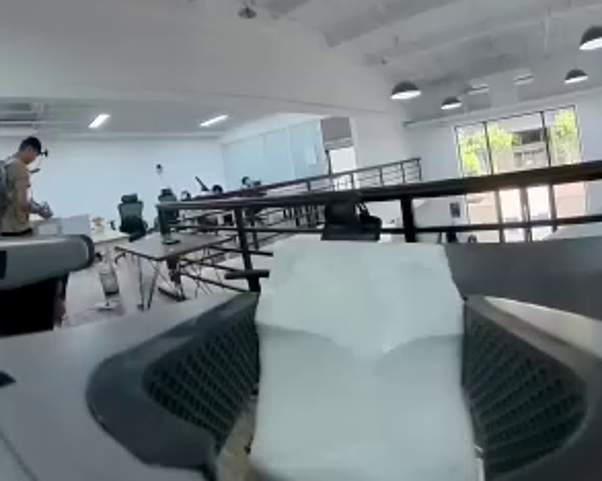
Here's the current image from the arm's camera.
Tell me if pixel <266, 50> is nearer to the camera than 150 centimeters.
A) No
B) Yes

A) No

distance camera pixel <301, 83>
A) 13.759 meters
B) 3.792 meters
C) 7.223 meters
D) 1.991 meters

B) 3.792 meters

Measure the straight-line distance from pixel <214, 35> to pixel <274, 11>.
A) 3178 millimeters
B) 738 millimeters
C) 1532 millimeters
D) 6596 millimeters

B) 738 millimeters

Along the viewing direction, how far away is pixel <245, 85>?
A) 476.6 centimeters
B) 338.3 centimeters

B) 338.3 centimeters

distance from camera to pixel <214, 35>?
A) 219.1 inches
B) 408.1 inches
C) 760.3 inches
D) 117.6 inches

D) 117.6 inches

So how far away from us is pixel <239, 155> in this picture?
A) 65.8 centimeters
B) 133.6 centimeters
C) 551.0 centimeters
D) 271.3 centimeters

C) 551.0 centimeters

